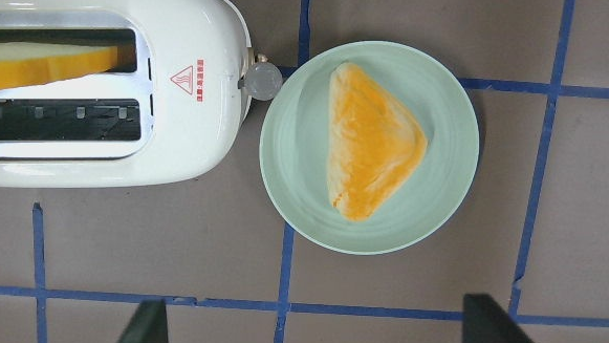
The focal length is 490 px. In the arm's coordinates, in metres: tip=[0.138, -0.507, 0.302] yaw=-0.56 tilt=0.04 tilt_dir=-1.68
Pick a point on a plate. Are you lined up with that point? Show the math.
Plate: at (296, 136)
Where the gripper would land: (285, 150)
Error right in the image ≈ 0.010 m
Error up in the image ≈ 0.013 m
Image right, in the arm's axes = (cos(yaw), sin(yaw)) = (cos(-0.56), sin(-0.56)) = (0.847, -0.531)
Image up, in the arm's axes = (-sin(yaw), cos(yaw)) = (0.531, 0.847)
Move = error right × image right + error up × image up = 0.010 × (0.847, -0.531) + 0.013 × (0.531, 0.847) = (0.015, 0.006) m
Target = tip + move = (0.138, -0.507) + (0.015, 0.006) = (0.153, -0.501) m
Distance to move = √(0.015² + 0.006²) = 0.016 m
Lined up (within 0.02 m)? 0.016 < 0.02, so yes
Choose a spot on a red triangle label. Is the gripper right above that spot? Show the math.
Red triangle label: at (183, 79)
Where the gripper would land: (285, 150)
Error right in the image ≈ -0.063 m
Error up in the image ≈ 0.073 m
Image right, in the arm's axes = (cos(yaw), sin(yaw)) = (cos(-0.56), sin(-0.56)) = (0.847, -0.531)
Image up, in the arm's axes = (-sin(yaw), cos(yaw)) = (0.531, 0.847)
Move = error right × image right + error up × image up = -0.063 × (0.847, -0.531) + 0.073 × (0.531, 0.847) = (-0.015, 0.095) m
Target = tip + move = (0.138, -0.507) + (-0.015, 0.095) = (0.123, -0.412) m
Distance to move = √((-0.015)² + 0.095²) = 0.096 m
Lined up (within 0.02 m)? 0.096 ≥ 0.02, so no
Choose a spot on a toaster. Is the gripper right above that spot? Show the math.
Toaster: at (158, 120)
Where the gripper would land: (285, 150)
Error right in the image ≈ -0.080 m
Error up in the image ≈ 0.049 m
Image right, in the arm's axes = (cos(yaw), sin(yaw)) = (cos(-0.56), sin(-0.56)) = (0.847, -0.531)
Image up, in the arm's axes = (-sin(yaw), cos(yaw)) = (0.531, 0.847)
Move = error right × image right + error up × image up = -0.080 × (0.847, -0.531) + 0.049 × (0.531, 0.847) = (-0.042, 0.084) m
Target = tip + move = (0.138, -0.507) + (-0.042, 0.084) = (0.096, -0.423) m
Distance to move = √((-0.042)² + 0.084²) = 0.094 m
Lined up (within 0.02 m)? 0.094 ≥ 0.02, so no
